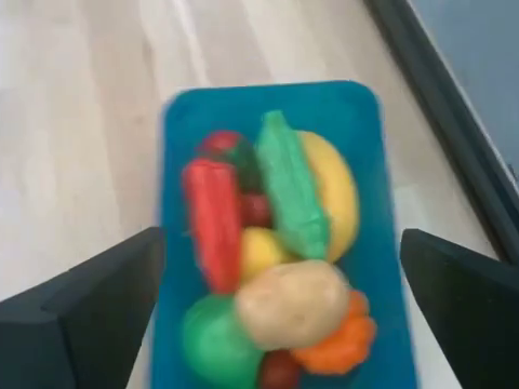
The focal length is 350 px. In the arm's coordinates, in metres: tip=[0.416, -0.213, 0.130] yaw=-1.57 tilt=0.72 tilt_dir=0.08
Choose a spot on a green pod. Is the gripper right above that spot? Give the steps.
Green pod: at (302, 225)
Going straight down, the gripper lands at: (275, 278)
Offset right in the image ≈ 0.016 m
Offset up in the image ≈ 0.031 m
Image right, in the arm's axes = (cos(yaw), sin(yaw)) = (cos(-1.57), sin(-1.57)) = (0.001, -1.000)
Image up, in the arm's axes = (-sin(yaw), cos(yaw)) = (1.000, 0.001)
Move = offset right × image right + offset up × image up = 0.016 × (0.001, -1.000) + 0.031 × (1.000, 0.001) = (0.031, -0.016) m
New position = tip + move = (0.416, -0.213) + (0.031, -0.016) = (0.447, -0.229) m
Length of the move = √(0.031² + (-0.016)²) = 0.035 m
Lined up (within 0.02 m)? 0.035 ≥ 0.02, so no
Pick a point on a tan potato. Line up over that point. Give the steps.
Tan potato: at (292, 303)
Going straight down, the gripper lands at: (275, 278)
Offset right in the image ≈ 0.008 m
Offset up in the image ≈ -0.012 m
Image right, in the arm's axes = (cos(yaw), sin(yaw)) = (cos(-1.57), sin(-1.57)) = (0.001, -1.000)
Image up, in the arm's axes = (-sin(yaw), cos(yaw)) = (1.000, 0.001)
Move = offset right × image right + offset up × image up = 0.008 × (0.001, -1.000) + (-0.012) × (1.000, 0.001) = (-0.012, -0.008) m
New position = tip + move = (0.416, -0.213) + (-0.012, -0.008) = (0.404, -0.221) m
Length of the move = √((-0.012)² + (-0.008)²) = 0.014 m
Lined up before the move (within 0.02 m)? 0.014 < 0.02, so yes
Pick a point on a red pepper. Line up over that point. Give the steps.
Red pepper: at (210, 179)
Going straight down, the gripper lands at: (275, 278)
Offset right in the image ≈ -0.034 m
Offset up in the image ≈ 0.053 m
Image right, in the arm's axes = (cos(yaw), sin(yaw)) = (cos(-1.57), sin(-1.57)) = (0.001, -1.000)
Image up, in the arm's axes = (-sin(yaw), cos(yaw)) = (1.000, 0.001)
Move = offset right × image right + offset up × image up = -0.034 × (0.001, -1.000) + 0.053 × (1.000, 0.001) = (0.053, 0.034) m
New position = tip + move = (0.416, -0.213) + (0.053, 0.034) = (0.469, -0.179) m
Length of the move = √(0.053² + 0.034²) = 0.063 m
Lined up before the move (within 0.02 m)? 0.063 ≥ 0.02, so no
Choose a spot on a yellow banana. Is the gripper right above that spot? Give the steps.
Yellow banana: at (337, 192)
Going straight down, the gripper lands at: (275, 278)
Offset right in the image ≈ 0.040 m
Offset up in the image ≈ 0.054 m
Image right, in the arm's axes = (cos(yaw), sin(yaw)) = (cos(-1.57), sin(-1.57)) = (0.001, -1.000)
Image up, in the arm's axes = (-sin(yaw), cos(yaw)) = (1.000, 0.001)
Move = offset right × image right + offset up × image up = 0.040 × (0.001, -1.000) + 0.054 × (1.000, 0.001) = (0.054, -0.040) m
New position = tip + move = (0.416, -0.213) + (0.054, -0.040) = (0.470, -0.253) m
Length of the move = √(0.054² + (-0.040)²) = 0.067 m
Lined up (within 0.02 m)? 0.067 ≥ 0.02, so no
